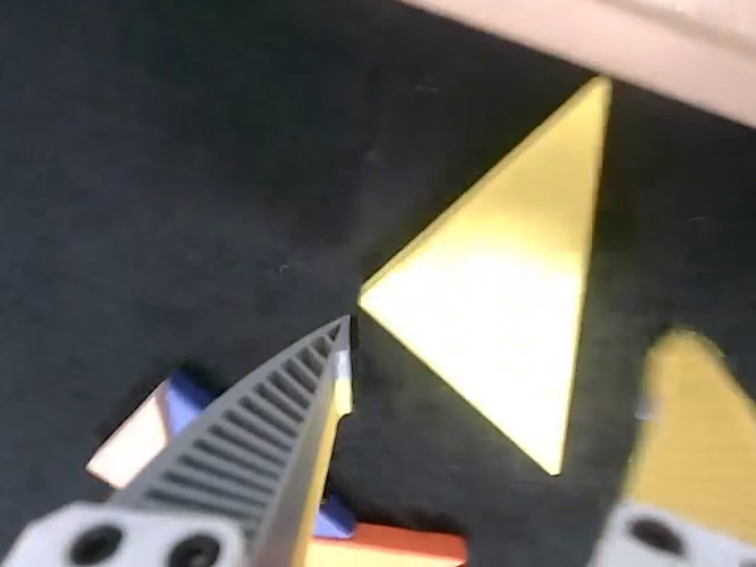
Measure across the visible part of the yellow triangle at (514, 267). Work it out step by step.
Actual size ≈ 4.0 cm
Endpoints: (399, 252), (585, 277)
Apparent size = √((585 - 399)² + (277 - 252)²) = 188 px
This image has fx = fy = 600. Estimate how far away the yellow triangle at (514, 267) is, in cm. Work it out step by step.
Distance from the camera = focal length × actual size / apparent size = 600 × 4.0 / 188 = 12.8 cm
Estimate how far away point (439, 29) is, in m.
0.115
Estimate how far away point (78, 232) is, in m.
0.142
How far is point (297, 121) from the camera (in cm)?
12.6
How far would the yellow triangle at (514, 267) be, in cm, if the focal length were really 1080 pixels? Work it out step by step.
Distance from the camera = focal length × actual size / apparent size = 1080 × 4.0 / 188 = 23.0 cm
